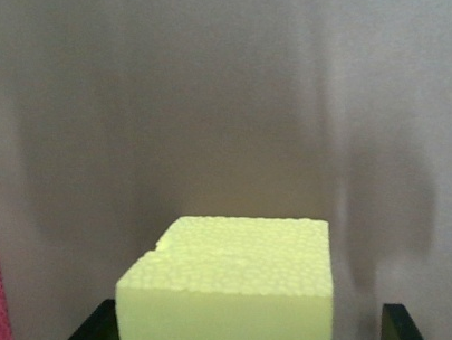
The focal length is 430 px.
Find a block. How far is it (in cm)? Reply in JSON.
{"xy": [226, 308], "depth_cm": 11.2}
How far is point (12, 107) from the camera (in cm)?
16.8
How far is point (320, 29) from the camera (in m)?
0.153
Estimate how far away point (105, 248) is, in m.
0.177
